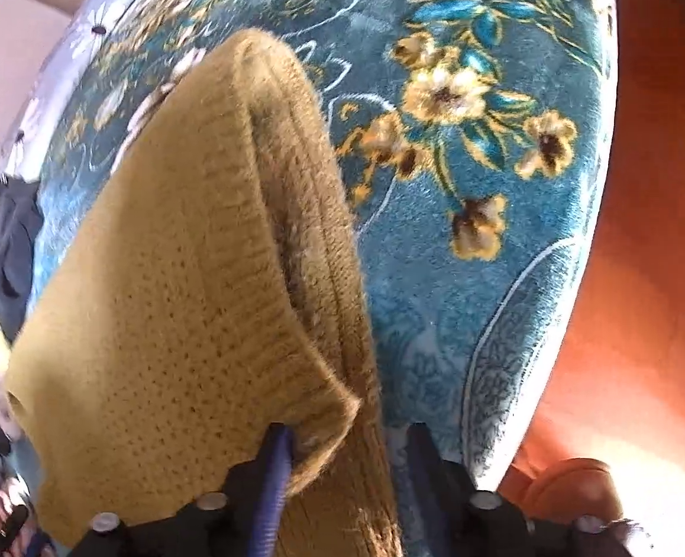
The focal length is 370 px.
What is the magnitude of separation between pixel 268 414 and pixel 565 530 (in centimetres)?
11.3

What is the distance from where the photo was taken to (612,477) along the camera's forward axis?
0.703ft

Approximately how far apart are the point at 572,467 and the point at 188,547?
0.311 metres

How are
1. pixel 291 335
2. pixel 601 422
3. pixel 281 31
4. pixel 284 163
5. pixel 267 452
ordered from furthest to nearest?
pixel 601 422 > pixel 281 31 > pixel 284 163 > pixel 291 335 > pixel 267 452

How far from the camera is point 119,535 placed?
0.178 ft

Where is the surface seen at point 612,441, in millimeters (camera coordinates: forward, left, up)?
(429, -452, -246)

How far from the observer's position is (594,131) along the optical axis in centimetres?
13.1

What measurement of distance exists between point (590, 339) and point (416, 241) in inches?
19.91

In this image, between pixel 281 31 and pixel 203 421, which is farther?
pixel 281 31

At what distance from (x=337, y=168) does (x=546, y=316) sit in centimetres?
11.4

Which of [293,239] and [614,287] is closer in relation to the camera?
[293,239]

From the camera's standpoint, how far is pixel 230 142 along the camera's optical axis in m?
0.155

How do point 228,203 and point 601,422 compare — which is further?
point 601,422

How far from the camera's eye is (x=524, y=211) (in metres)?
0.135

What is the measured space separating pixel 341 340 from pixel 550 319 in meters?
0.085

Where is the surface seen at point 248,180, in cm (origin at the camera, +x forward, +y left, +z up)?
(15.1, 4.0, 4.4)

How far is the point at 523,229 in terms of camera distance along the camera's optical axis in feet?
0.440

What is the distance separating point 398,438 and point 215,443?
0.082 m

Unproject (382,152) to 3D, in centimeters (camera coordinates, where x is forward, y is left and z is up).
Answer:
(16.4, -1.8, 6.0)

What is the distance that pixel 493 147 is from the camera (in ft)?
0.471

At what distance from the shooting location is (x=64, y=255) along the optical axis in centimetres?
33.0

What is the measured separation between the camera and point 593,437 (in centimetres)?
44.5

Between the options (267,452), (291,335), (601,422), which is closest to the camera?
(267,452)
